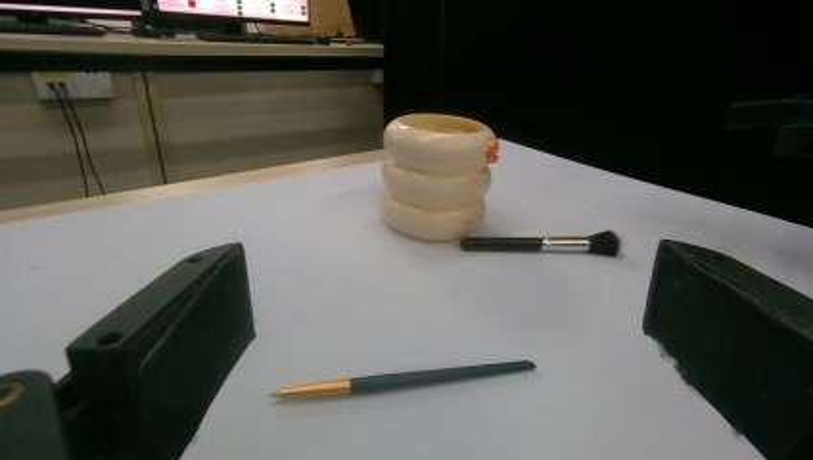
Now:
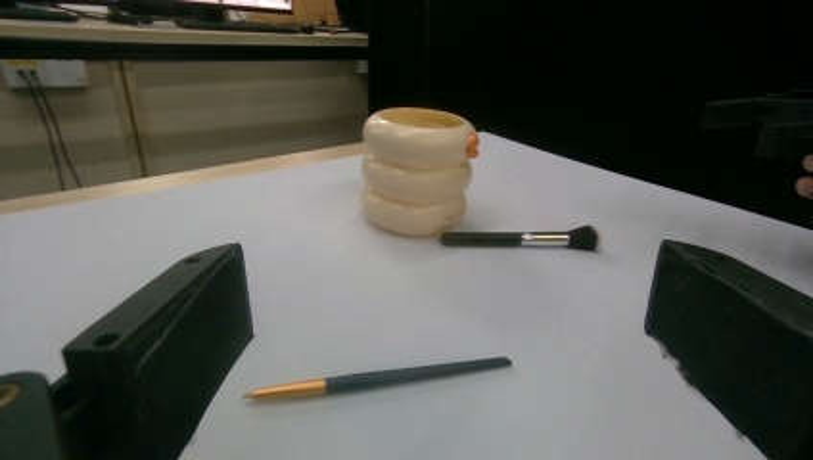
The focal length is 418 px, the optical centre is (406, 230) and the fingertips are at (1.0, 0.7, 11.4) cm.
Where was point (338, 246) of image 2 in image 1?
[356, 250]
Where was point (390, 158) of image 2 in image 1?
[410, 163]
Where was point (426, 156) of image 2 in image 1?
[447, 160]
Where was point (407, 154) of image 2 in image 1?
[428, 159]
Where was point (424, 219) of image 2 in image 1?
[444, 224]
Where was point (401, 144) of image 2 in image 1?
[422, 149]
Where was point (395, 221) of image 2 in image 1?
[415, 225]
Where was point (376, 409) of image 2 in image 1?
[401, 410]
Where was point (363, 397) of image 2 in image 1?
[387, 397]
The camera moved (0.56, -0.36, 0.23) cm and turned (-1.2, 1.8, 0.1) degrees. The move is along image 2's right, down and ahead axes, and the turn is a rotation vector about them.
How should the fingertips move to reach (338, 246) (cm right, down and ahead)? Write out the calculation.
In image 1: (356, 250)
Lens distortion: small
Corrected for the turn = (356, 250) rotated by (1.2, -1.8, -0.1) degrees = (343, 241)
Shift in x = 343 - 338 = 5 px, too small to triangulate
Depth by eye: about 35.7 cm
Right of the camera = (x - centre x) * depth / focal length = (338 - 406) * 35.7 / 418 = -5.8 cm
Down from the camera = (y - centre y) * depth / focal length = (246 - 230) * 35.7 / 418 = 1.4 cm
From the fingertips = (right, down, depth) - fingertips = (-5.8, 1.4, 35.7) - (1.0, 0.7, 11.4) = (-6.8, 0.7, 24.3) cm
Between the fingers? no
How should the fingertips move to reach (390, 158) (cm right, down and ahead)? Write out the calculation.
In image 1: (410, 163)
Lens distortion: small
Corrected for the turn = (410, 163) rotated by (1.2, -1.8, -0.1) degrees = (397, 154)
Shift in x = 397 - 390 = 7 px, too small to triangulate
Depth by eye: about 35.2 cm
Right of the camera = (x - centre x) * depth / focal length = (390 - 406) * 35.2 / 418 = -1.3 cm
Down from the camera = (y - centre y) * depth / focal length = (158 - 230) * 35.2 / 418 = -6.1 cm
From the fingertips = (right, down, depth) - fingertips = (-1.3, -6.1, 35.2) - (1.0, 0.7, 11.4) = (-2.3, -6.8, 23.8) cm
Between the fingers? no
